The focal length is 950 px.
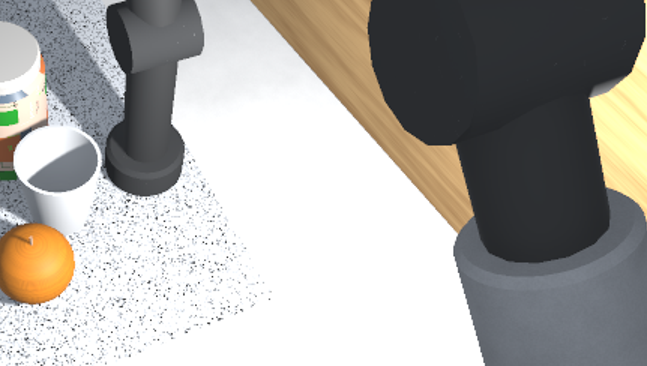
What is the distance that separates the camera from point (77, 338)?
75.9cm

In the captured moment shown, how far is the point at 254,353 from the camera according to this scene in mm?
786

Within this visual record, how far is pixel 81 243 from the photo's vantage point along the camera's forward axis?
2.657 ft

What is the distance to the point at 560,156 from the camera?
0.292 m

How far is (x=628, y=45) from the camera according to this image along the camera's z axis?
0.284 metres
